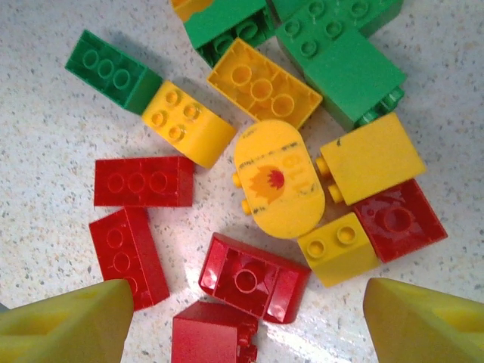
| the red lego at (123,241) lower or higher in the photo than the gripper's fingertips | higher |
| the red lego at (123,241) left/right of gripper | left |
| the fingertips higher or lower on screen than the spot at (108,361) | higher |
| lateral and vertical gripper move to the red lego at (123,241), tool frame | left: 3.1 inches and down: 1.8 inches |
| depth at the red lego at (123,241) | 7.5 inches |
